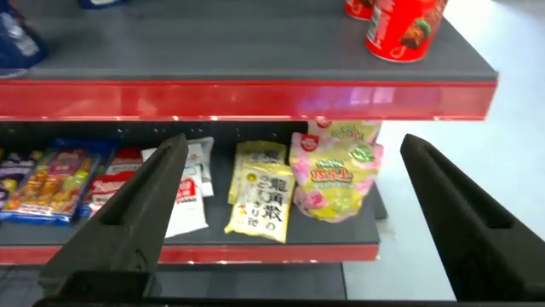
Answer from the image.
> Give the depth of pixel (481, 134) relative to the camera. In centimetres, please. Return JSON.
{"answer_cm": 145.2}
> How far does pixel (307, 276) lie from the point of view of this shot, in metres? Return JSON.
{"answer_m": 0.938}
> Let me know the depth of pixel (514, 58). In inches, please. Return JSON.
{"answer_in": 70.6}
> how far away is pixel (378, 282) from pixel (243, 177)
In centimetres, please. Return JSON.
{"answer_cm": 69.2}
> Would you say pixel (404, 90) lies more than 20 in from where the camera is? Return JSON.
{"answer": false}
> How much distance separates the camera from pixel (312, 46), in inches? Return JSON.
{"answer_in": 12.4}
